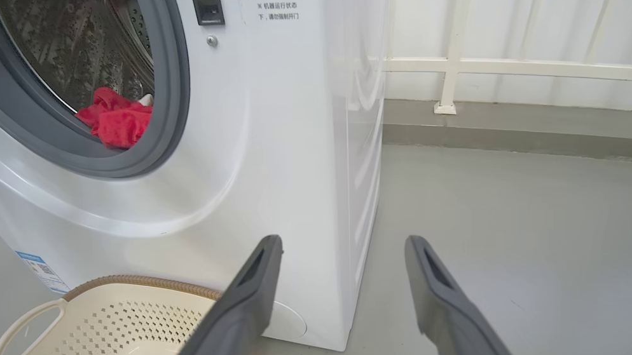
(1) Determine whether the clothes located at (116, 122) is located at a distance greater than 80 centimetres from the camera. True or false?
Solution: false
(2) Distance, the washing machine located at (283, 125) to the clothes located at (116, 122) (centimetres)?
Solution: 26.6 centimetres
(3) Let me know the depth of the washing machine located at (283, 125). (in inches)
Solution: 10.7 inches
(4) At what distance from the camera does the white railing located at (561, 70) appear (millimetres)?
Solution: 985 millimetres
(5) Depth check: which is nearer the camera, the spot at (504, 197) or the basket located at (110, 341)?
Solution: the basket located at (110, 341)
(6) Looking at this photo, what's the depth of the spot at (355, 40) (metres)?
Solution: 0.313 metres
